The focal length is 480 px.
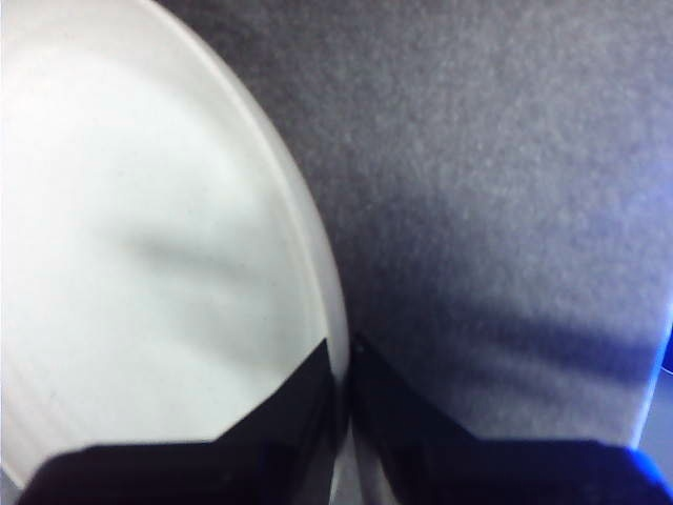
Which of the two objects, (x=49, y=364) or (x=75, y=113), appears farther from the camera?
(x=49, y=364)

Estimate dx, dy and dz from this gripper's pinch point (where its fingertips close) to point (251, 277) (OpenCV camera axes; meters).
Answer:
(-0.027, -0.020, 0.006)

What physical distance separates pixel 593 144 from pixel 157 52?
4.29 inches

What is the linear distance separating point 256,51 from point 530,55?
0.228 feet

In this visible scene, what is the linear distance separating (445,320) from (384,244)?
25 millimetres

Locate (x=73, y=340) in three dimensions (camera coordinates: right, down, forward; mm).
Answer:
(-103, 33, 182)

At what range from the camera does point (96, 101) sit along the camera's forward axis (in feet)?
0.466

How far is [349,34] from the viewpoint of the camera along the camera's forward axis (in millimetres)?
118

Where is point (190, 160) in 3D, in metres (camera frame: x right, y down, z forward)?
(-0.043, -0.026, 0.136)

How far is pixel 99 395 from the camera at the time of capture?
184 millimetres

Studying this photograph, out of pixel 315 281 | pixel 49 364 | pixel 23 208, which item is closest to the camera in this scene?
pixel 315 281

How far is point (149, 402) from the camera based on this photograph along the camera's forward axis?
17.3cm

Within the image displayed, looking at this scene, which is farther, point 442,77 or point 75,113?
point 75,113

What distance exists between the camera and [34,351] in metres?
0.192

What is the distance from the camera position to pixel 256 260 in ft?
0.448

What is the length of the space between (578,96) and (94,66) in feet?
0.420

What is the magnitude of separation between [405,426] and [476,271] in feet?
0.161

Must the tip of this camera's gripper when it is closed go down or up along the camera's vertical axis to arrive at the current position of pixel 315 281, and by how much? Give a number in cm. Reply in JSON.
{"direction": "up", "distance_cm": 1.9}

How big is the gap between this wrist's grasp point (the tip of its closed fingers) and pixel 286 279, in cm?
2.5

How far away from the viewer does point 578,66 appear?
9.9 centimetres

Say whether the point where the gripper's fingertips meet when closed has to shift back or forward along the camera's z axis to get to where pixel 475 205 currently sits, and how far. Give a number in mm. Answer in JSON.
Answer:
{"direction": "back", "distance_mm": 18}

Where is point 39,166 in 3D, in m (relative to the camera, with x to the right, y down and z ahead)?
(-0.101, -0.029, 0.160)

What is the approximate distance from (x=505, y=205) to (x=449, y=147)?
0.062ft

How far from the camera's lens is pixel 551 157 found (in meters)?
0.105

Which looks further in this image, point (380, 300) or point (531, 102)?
point (380, 300)

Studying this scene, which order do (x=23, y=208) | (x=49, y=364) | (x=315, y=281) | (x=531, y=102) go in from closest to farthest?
(x=531, y=102) → (x=315, y=281) → (x=23, y=208) → (x=49, y=364)

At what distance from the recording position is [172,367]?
0.164m
